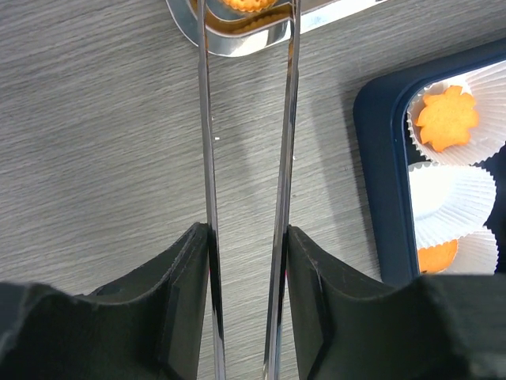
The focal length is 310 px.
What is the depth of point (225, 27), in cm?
18.7
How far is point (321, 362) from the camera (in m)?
0.074
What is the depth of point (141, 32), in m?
0.187
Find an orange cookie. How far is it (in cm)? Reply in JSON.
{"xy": [447, 116], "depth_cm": 20.6}
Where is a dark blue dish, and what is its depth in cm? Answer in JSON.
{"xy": [387, 148], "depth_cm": 17.9}
